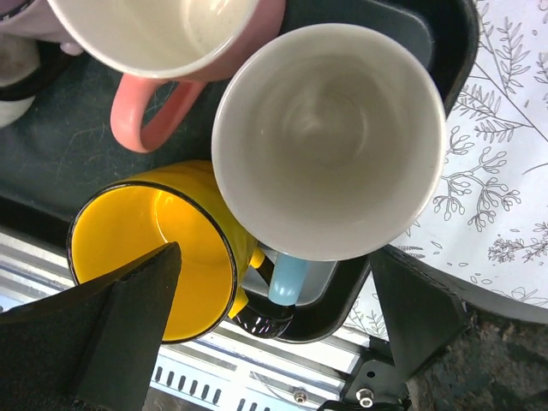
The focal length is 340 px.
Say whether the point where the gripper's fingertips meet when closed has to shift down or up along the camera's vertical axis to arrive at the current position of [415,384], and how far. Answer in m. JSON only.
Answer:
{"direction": "down", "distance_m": 0.036}

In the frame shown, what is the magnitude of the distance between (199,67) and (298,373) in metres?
0.25

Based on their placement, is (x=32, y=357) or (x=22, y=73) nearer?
(x=32, y=357)

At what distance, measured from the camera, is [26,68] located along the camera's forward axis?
19.3 centimetres

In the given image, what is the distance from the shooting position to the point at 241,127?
0.436ft

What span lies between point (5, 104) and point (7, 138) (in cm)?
6.7

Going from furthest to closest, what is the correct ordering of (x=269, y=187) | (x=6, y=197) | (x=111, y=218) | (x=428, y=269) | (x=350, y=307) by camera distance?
(x=6, y=197) → (x=350, y=307) → (x=111, y=218) → (x=269, y=187) → (x=428, y=269)

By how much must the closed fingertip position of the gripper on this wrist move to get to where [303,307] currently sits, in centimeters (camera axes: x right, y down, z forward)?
(2.1, 5.6, 10.4)

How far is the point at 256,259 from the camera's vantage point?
0.22 m

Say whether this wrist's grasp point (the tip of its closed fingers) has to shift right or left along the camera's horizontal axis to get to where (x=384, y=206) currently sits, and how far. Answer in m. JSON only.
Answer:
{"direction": "right", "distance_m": 0.044}

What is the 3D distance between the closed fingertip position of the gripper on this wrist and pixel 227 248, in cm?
2.2

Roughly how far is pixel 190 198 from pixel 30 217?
182 millimetres

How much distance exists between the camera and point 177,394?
11.79 inches

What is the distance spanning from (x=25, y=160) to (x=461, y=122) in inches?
12.10

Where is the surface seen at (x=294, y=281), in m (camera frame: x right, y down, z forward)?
(0.008, 0.031, 0.143)

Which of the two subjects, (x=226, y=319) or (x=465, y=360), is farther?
(x=226, y=319)

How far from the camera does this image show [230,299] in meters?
0.16

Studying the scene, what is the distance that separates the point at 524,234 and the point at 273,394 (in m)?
0.23

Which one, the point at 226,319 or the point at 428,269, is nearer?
the point at 428,269

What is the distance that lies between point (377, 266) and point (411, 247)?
102mm

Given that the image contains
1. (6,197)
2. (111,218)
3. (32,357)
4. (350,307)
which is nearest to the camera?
(32,357)

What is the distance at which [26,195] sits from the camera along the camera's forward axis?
10.18 inches

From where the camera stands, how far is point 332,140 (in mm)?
184

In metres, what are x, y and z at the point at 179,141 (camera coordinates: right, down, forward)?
(-0.067, -0.047, 0.231)

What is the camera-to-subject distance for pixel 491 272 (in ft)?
0.75

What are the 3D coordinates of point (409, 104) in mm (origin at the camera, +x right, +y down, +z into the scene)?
(47, -37, 117)

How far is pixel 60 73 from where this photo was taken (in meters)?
0.21
